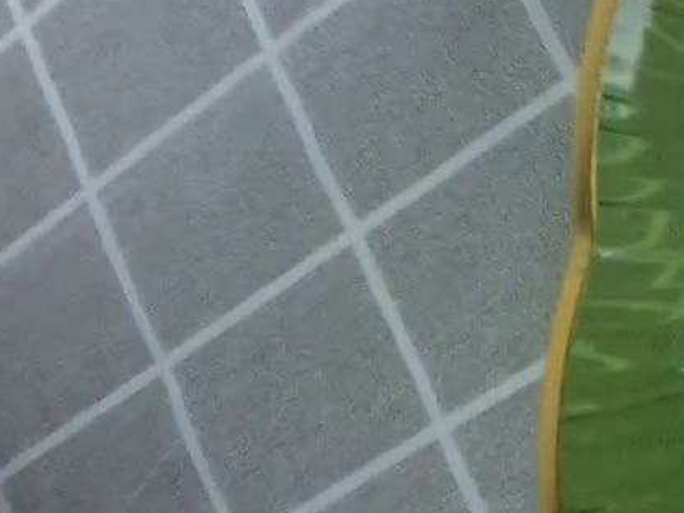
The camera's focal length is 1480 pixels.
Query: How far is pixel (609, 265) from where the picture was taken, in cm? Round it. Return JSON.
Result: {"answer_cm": 20}
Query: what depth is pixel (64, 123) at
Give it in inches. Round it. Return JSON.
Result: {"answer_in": 12}
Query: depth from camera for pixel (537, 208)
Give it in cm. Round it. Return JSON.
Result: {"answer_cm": 25}
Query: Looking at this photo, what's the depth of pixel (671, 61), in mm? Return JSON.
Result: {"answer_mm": 202}
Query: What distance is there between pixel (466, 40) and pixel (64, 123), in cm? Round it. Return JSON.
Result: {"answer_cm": 9}
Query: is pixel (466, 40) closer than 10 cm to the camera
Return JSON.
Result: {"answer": false}
